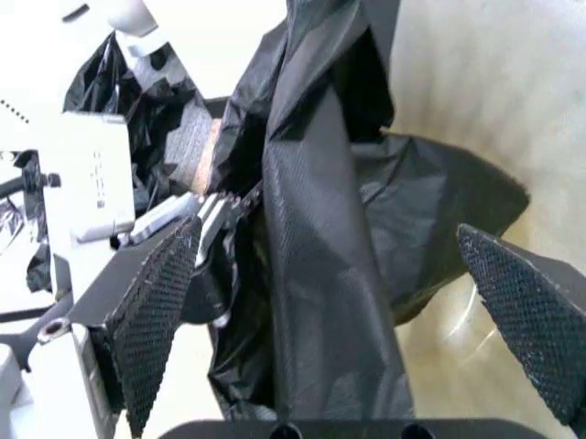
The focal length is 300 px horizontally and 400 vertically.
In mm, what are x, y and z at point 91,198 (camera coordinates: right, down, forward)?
(-87, -8, 128)

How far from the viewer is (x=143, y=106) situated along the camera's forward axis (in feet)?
2.90

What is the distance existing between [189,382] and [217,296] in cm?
47.6

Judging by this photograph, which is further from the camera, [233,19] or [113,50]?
[113,50]

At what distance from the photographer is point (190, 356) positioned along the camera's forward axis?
1.921ft

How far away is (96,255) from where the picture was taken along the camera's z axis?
0.13 meters

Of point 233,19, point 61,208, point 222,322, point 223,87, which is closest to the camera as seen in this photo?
point 61,208

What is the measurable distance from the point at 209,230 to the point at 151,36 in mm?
1027

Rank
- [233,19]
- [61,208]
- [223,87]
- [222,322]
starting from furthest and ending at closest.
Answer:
[223,87]
[233,19]
[222,322]
[61,208]

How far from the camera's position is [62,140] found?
12.4cm

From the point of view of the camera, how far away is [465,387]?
1.342 feet

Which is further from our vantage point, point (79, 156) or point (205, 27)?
point (205, 27)

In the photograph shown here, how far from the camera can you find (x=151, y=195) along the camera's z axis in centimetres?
71.3

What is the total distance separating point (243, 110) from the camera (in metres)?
0.20

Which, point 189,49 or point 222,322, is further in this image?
point 189,49

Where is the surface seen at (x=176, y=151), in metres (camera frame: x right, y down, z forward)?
(-0.338, -0.154, 0.873)

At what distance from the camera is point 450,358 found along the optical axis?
1.404 feet

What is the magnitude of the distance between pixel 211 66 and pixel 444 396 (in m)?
0.71

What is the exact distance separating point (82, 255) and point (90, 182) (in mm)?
24

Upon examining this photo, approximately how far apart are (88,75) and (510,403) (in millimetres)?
1171

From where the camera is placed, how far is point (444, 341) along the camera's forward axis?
43.8 cm

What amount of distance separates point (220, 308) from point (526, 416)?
41.8 centimetres

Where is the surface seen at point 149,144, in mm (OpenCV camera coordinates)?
(-416, -170, 870)
